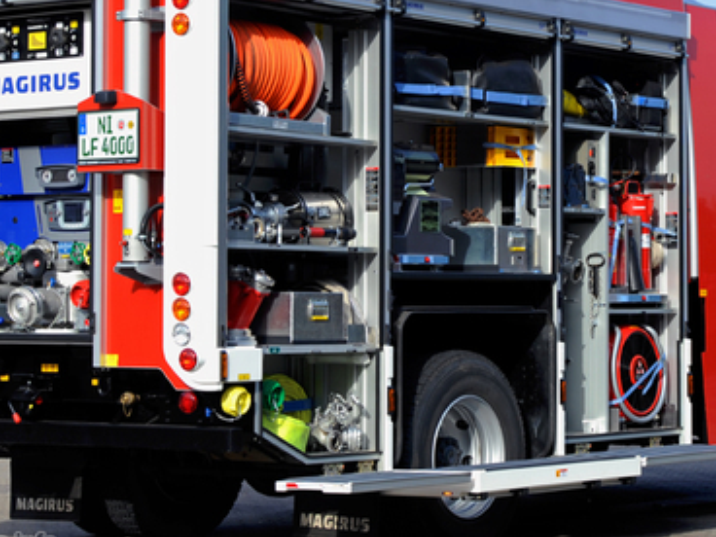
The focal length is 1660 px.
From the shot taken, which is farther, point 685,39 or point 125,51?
point 685,39

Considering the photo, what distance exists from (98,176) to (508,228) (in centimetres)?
243

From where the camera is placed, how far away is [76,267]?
27.0ft

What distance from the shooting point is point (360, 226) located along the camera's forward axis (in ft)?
26.9

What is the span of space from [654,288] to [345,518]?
10.1 feet

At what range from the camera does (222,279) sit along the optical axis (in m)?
7.42

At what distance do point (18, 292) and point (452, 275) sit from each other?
2.22 m

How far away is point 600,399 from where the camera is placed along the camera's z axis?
9744 millimetres

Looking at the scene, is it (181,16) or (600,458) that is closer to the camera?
(181,16)

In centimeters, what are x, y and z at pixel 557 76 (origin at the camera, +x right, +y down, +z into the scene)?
(112, -108, 929)

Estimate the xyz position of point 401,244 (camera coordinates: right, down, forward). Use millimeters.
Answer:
(224, -124, 8483)

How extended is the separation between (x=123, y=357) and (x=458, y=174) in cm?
242

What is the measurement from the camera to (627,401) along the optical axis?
992cm

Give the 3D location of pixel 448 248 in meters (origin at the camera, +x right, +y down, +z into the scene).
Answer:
(0.48, -0.11, 8.79)

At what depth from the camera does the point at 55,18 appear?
8.18m

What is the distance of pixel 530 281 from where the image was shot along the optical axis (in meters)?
9.16

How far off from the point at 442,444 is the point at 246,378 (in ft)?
5.26

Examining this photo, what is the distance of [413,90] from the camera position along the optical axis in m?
8.59

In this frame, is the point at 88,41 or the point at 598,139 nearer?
the point at 88,41

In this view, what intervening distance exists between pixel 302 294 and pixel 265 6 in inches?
54.7

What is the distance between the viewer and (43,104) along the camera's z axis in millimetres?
8216
